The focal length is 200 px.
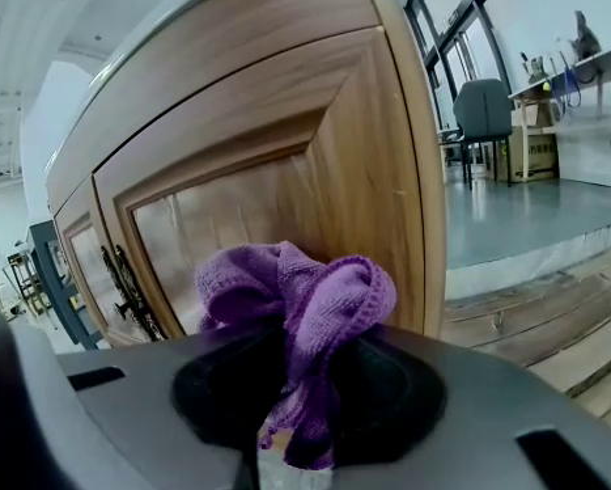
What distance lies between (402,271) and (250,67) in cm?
13.6

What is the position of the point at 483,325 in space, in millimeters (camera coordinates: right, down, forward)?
(430, 210, 370)

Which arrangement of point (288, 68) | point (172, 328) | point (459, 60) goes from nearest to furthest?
point (288, 68), point (172, 328), point (459, 60)

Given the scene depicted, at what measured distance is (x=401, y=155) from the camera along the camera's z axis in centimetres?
7.8

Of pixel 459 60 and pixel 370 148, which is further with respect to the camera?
pixel 459 60

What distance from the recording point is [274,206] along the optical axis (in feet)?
0.36

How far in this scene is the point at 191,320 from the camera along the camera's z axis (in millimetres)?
177

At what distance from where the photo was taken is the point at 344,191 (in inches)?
3.64

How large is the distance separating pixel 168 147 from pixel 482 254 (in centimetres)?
74.6

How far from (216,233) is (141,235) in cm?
9.3

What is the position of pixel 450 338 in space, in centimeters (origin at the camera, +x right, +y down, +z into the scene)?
(33.7, 23.0, 38.4)

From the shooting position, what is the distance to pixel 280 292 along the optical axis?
4.14 inches

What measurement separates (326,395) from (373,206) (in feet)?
0.31

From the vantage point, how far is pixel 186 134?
10.1cm

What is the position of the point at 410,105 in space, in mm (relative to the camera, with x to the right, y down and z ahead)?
(46, -61, 68)

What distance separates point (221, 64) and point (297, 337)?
0.15 metres

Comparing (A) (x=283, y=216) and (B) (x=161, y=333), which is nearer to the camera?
(A) (x=283, y=216)

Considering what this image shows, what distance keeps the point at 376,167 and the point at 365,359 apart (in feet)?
0.27

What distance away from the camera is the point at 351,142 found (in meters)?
0.08

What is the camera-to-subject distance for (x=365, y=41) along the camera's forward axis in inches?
2.42

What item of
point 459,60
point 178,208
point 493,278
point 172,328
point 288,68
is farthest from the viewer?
point 459,60

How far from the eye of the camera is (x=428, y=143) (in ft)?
0.24

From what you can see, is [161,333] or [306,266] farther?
[161,333]
